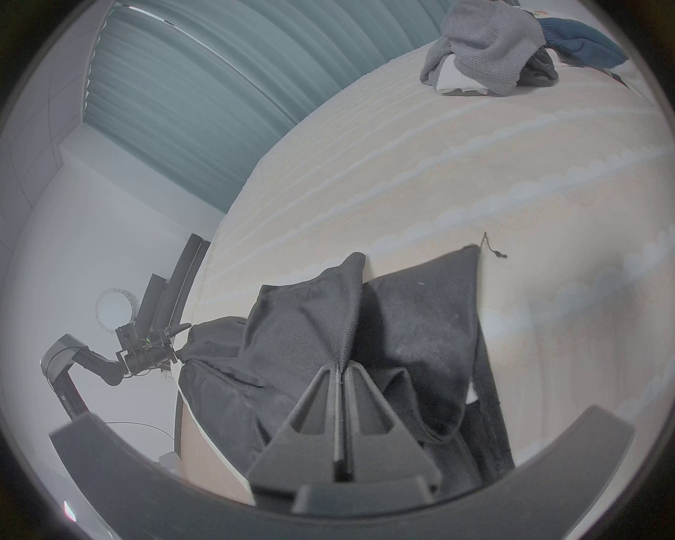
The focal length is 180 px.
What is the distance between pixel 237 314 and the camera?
27.6cm

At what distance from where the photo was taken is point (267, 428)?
0.13m

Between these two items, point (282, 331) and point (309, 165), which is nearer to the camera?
point (282, 331)

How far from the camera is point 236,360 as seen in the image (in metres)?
0.20

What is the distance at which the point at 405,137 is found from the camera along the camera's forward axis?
7.74 inches

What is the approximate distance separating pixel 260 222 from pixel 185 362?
0.41m

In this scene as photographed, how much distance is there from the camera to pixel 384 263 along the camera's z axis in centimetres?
14.4

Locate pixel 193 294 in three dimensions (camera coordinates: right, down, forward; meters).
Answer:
(-0.624, 0.105, 0.662)

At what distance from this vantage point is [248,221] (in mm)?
500

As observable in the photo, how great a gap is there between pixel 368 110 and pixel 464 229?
0.39 meters

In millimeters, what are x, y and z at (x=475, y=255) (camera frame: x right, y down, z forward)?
(79, -8, 89)

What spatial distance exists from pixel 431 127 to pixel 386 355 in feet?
0.83

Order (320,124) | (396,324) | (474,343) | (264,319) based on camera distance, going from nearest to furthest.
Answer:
(474,343)
(396,324)
(264,319)
(320,124)

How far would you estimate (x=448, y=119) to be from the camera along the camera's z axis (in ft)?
0.53

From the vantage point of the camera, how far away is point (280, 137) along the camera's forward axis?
1288 mm

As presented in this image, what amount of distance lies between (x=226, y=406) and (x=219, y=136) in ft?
6.55

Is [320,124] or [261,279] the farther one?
[320,124]

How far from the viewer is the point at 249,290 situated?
0.28 m

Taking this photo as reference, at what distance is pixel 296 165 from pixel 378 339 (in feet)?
1.58

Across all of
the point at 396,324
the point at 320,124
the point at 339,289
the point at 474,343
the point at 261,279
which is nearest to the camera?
the point at 474,343

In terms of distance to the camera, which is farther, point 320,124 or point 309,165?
point 320,124

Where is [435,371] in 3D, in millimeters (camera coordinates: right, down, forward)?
(51, 52, 80)

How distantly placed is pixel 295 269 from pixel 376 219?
111mm
